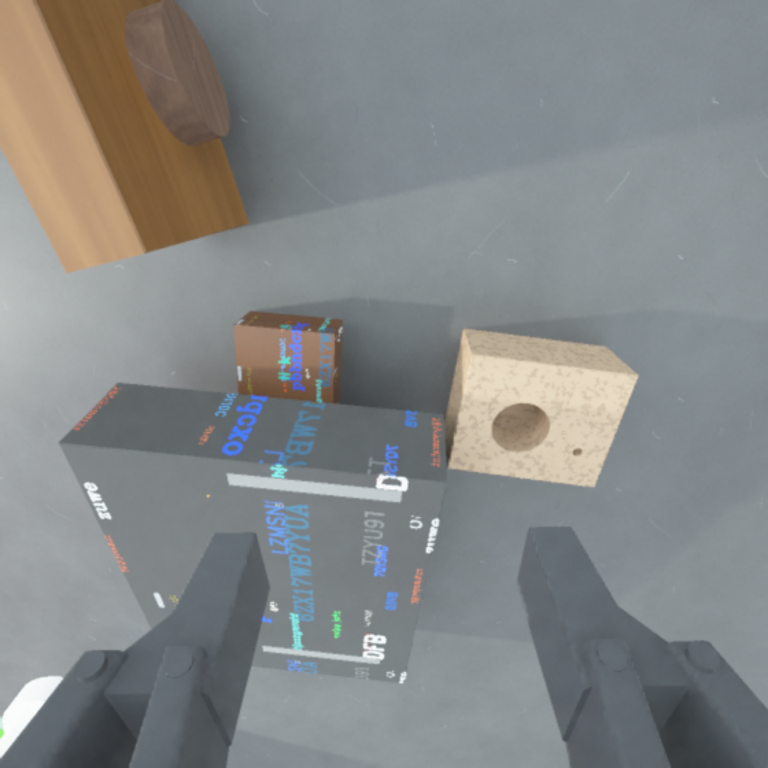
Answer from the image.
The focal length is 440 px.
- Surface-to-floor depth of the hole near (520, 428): 2.0 centimeters
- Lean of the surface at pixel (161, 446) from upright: 12 deg
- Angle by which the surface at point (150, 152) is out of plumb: 0 deg
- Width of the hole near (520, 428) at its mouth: 2.3 centimeters
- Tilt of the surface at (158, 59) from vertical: 87 deg
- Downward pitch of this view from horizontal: 65 deg
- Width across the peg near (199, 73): 3.5 centimeters
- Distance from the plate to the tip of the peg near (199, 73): 1.1 centimeters
